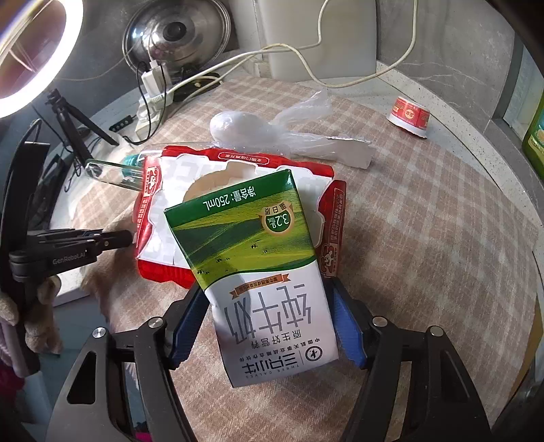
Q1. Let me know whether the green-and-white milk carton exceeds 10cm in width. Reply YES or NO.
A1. NO

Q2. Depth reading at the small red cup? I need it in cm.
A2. 21.5cm

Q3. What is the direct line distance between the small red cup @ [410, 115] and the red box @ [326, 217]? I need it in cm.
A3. 23.6cm

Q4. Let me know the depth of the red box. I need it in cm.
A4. 13.6cm

